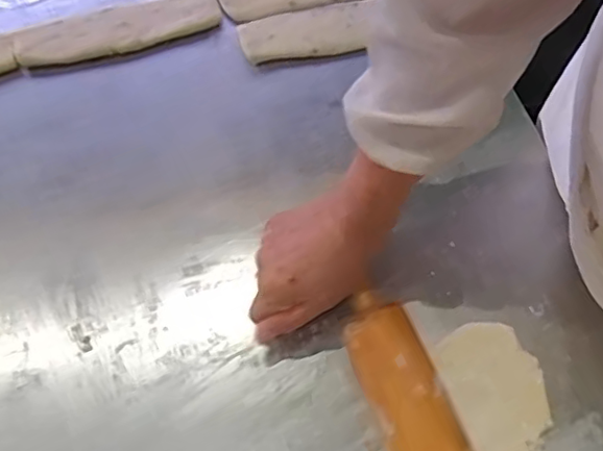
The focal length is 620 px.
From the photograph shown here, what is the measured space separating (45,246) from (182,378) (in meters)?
0.176

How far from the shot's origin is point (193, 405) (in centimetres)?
50.9

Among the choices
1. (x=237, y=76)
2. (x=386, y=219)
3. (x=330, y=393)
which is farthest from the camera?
(x=237, y=76)

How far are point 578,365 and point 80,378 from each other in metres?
0.398

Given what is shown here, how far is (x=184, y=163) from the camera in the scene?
1.992 ft

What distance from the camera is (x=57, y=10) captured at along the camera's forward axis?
0.689 meters

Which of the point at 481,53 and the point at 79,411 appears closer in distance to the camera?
the point at 481,53

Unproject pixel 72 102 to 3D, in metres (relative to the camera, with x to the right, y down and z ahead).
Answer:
(-0.223, -0.125, 0.635)

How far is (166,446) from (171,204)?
8.14 inches

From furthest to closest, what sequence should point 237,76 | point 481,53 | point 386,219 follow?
point 237,76, point 386,219, point 481,53

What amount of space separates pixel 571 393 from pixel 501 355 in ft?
0.206

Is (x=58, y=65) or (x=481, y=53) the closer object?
(x=481, y=53)

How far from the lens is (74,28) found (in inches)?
26.07

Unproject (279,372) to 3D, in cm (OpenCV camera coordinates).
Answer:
(-1.4, 11.5, 51.1)

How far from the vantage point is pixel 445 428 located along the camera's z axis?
0.428m

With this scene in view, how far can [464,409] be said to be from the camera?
482 mm

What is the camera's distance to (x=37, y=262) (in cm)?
56.8

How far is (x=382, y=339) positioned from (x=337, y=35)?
34.3 centimetres

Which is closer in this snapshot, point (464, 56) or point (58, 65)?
point (464, 56)

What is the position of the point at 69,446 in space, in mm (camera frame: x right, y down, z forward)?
(-168, 161, 501)

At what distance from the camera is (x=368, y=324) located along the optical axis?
1.513 ft

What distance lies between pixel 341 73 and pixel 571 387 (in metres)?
0.365

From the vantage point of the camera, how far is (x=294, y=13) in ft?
2.170
